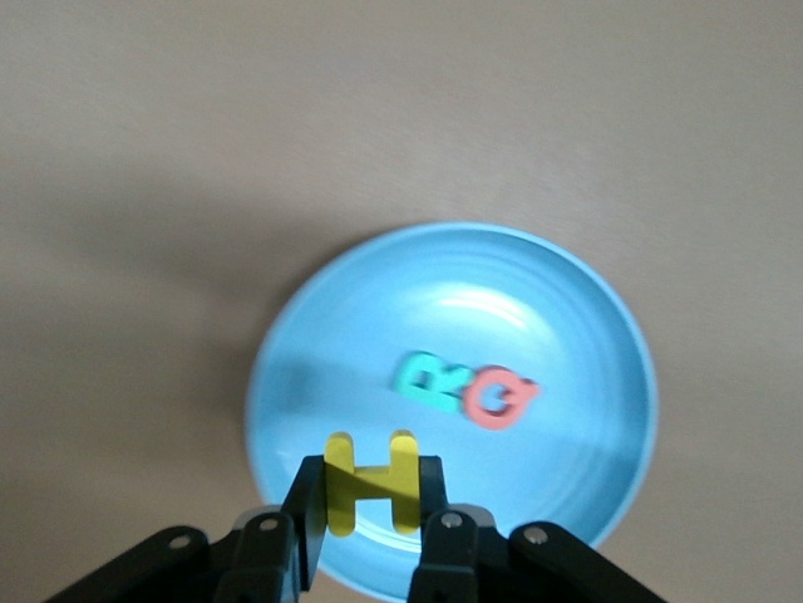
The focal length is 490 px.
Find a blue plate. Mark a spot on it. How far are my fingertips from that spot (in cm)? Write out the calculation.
Where the fingertips would meet: pixel (372, 480), depth ~ 16.4 cm
Blue plate: pixel (474, 338), depth ~ 24.4 cm
Forward = object depth - fingertip depth = 24.4 - 16.4 = 8.0 cm
Right of the fingertips ~ 4.6 cm
Down from the fingertips ~ -4.2 cm
Distance = sqrt(forward**2 + right**2 + down**2) = sqrt(8.0**2 + 4.6**2 + (-4.2)**2) = 10.1 cm
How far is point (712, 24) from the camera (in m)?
0.23
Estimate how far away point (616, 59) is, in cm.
23.1
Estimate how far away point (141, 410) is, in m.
0.24
